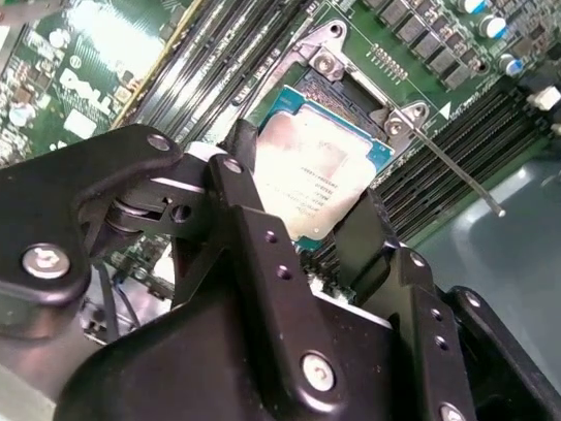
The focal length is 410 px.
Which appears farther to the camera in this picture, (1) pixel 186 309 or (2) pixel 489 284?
(2) pixel 489 284

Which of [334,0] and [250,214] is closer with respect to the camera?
[250,214]

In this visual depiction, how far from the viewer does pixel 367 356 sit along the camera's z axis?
84mm

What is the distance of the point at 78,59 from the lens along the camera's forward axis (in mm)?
187

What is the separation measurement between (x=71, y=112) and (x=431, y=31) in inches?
6.84

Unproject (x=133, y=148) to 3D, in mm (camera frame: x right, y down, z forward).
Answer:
(-36, -15, 100)

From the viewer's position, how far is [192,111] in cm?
19.8

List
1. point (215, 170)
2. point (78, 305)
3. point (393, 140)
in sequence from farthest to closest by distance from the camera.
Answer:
point (393, 140) > point (215, 170) > point (78, 305)

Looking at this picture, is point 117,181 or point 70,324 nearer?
point 70,324

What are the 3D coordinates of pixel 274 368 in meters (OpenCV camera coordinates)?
(-0.001, 0.024, 0.063)

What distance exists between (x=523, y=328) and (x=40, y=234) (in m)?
0.177

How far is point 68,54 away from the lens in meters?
0.186

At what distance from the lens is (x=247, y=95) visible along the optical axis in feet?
0.636

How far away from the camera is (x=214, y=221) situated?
0.332 ft

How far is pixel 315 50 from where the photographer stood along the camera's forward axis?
18.2 cm

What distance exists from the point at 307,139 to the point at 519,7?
0.379 ft

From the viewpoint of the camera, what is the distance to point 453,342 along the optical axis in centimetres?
9.2

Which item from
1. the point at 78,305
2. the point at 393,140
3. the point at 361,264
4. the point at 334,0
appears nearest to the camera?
the point at 78,305

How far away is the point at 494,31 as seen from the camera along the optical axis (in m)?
0.170

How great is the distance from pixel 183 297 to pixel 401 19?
0.486 feet

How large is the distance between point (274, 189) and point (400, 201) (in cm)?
10.0

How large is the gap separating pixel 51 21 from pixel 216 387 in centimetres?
18.6

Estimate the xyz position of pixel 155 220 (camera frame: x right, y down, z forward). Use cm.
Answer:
(-3.2, 0.3, 10.6)
